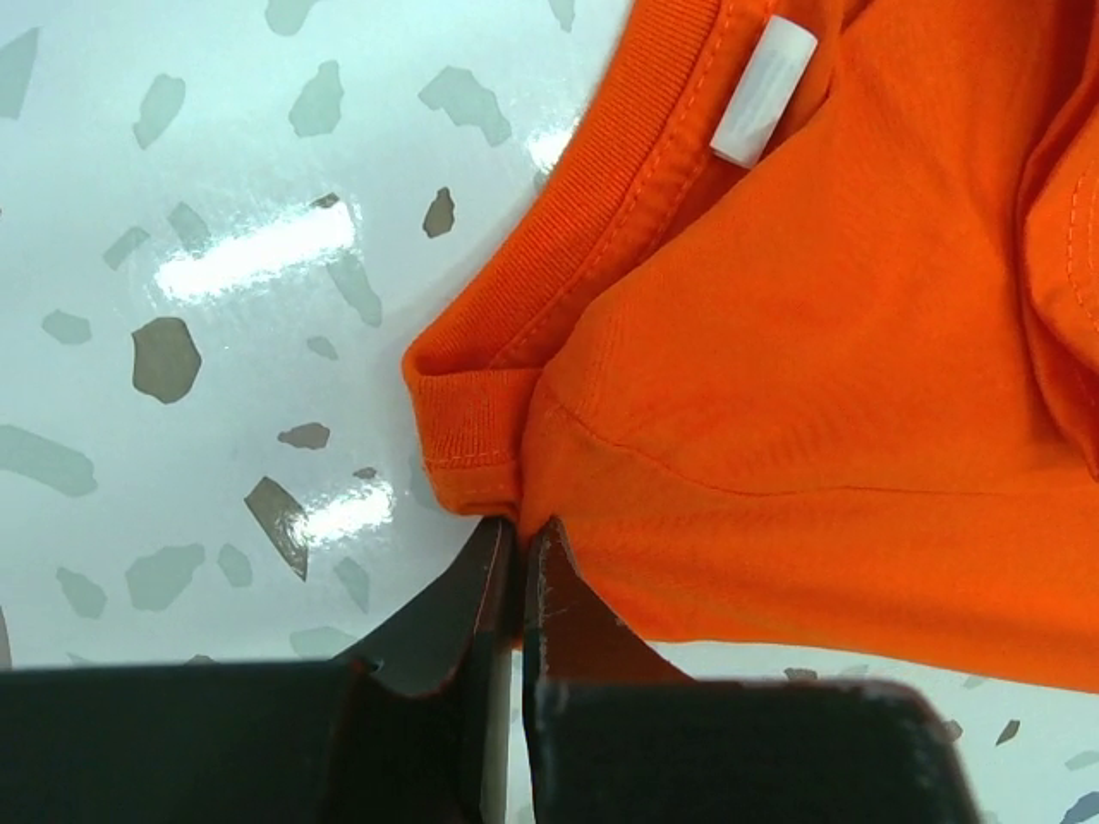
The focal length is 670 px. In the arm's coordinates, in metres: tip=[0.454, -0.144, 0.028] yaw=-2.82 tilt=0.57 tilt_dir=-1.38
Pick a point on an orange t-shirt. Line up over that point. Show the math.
Orange t-shirt: pixel (792, 387)
Where the gripper would land: (521, 505)
Gap right in the image ≈ 0.062 m
Gap up in the image ≈ 0.029 m
Image right, in the arm's axes = (cos(yaw), sin(yaw)) = (cos(-2.82), sin(-2.82)) = (-0.949, -0.316)
Image up, in the arm's axes = (-sin(yaw), cos(yaw)) = (0.316, -0.949)
Move = gap right × image right + gap up × image up = 0.062 × (-0.949, -0.316) + 0.029 × (0.316, -0.949) = (-0.050, -0.047) m
New position = tip + move = (0.454, -0.144) + (-0.050, -0.047) = (0.404, -0.191) m
Distance to move = √((-0.050)² + (-0.047)²) = 0.069 m
Already lined up (within 0.02 m)? 0.069 ≥ 0.02, so no
